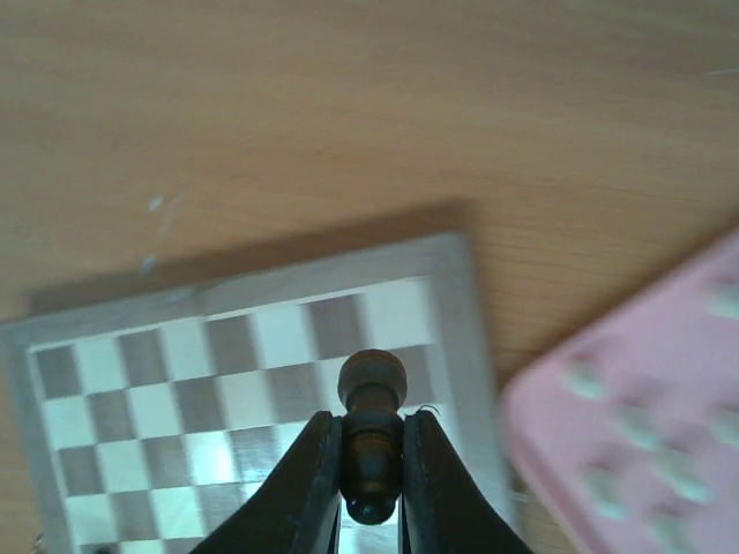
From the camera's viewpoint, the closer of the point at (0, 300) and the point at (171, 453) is the point at (171, 453).
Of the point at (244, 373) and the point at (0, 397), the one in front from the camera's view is the point at (244, 373).
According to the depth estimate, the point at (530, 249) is 23 centimeters from the camera.
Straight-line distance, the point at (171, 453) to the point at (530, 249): 23 centimeters.
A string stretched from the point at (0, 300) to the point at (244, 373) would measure 19 centimeters.
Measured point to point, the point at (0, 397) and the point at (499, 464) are 33 centimeters apart.
